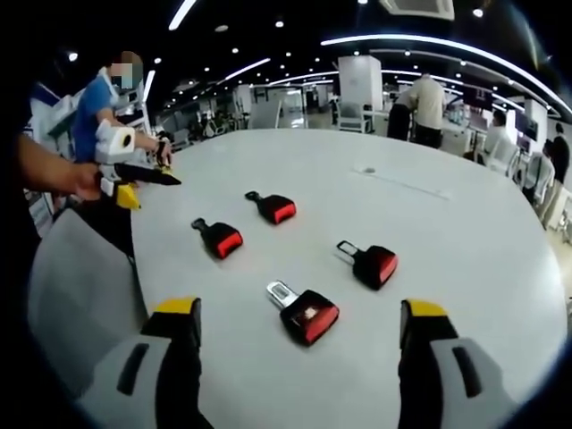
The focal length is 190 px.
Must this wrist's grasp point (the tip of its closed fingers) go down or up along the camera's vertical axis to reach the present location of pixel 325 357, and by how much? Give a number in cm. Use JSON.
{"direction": "down", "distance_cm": 7.5}

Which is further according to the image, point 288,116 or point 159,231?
point 288,116

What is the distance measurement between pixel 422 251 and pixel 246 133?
59.64 inches

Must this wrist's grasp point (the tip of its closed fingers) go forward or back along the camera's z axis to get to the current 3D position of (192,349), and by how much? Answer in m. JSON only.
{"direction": "back", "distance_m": 0.062}

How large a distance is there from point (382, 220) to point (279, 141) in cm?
78.6

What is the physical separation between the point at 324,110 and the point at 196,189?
579.5 cm

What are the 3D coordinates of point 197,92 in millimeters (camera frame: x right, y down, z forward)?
(-3147, -4181, 4637)

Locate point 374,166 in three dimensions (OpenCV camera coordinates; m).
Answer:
(0.255, -0.164, 0.542)

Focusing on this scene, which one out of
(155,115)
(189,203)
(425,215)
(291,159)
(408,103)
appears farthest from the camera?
(155,115)

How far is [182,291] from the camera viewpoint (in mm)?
226

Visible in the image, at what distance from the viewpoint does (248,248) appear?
293mm

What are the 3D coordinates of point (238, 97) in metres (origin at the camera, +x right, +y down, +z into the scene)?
(-1.857, -4.096, 5.265)

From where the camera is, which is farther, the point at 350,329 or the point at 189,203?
the point at 189,203

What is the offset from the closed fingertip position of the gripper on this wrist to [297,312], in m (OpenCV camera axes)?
(0.000, 0.032, 0.046)

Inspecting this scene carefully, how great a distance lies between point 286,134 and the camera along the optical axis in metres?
1.122

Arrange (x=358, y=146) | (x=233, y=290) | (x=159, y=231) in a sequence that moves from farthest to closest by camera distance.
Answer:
(x=358, y=146), (x=159, y=231), (x=233, y=290)

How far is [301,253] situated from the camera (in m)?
0.275

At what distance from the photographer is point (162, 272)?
258 millimetres

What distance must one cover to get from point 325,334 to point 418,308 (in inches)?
4.65

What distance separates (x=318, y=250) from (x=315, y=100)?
623.0 centimetres

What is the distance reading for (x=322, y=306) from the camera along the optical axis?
17.3 cm

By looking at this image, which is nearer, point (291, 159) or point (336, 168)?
point (336, 168)

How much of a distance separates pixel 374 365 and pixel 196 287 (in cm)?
24.5

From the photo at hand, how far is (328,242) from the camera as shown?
28.7 centimetres

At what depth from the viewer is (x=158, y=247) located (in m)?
0.314

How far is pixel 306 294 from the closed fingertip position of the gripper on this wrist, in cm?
6.7

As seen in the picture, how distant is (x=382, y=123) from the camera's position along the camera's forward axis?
2.686 m
